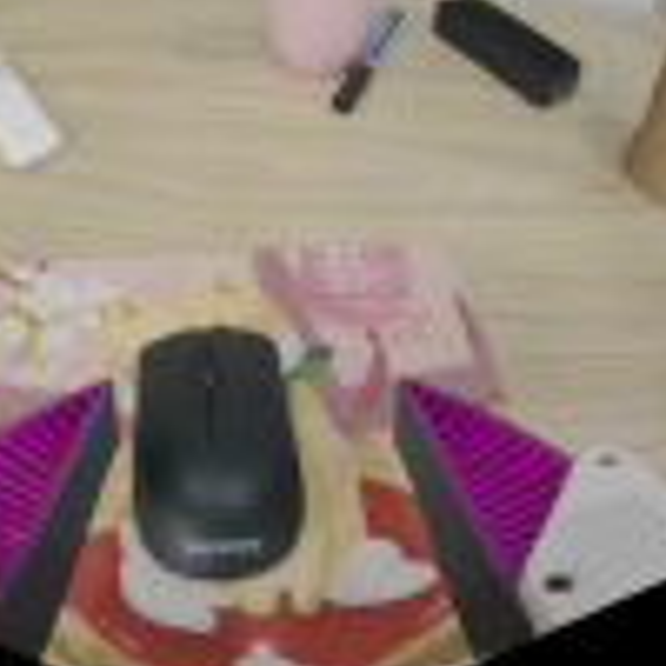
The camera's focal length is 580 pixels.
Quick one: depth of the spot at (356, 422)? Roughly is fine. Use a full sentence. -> The spot at (356, 422) is at a depth of 24 cm.
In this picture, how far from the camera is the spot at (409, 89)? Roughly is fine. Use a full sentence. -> From the viewpoint of this photo, the spot at (409, 89) is 38 cm away.
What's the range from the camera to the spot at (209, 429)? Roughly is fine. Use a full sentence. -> The distance from the camera to the spot at (209, 429) is 20 cm.
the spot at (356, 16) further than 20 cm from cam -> yep
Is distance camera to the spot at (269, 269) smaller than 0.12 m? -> nope
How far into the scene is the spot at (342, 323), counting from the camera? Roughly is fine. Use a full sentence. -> From the lens, the spot at (342, 323) is about 27 cm away.
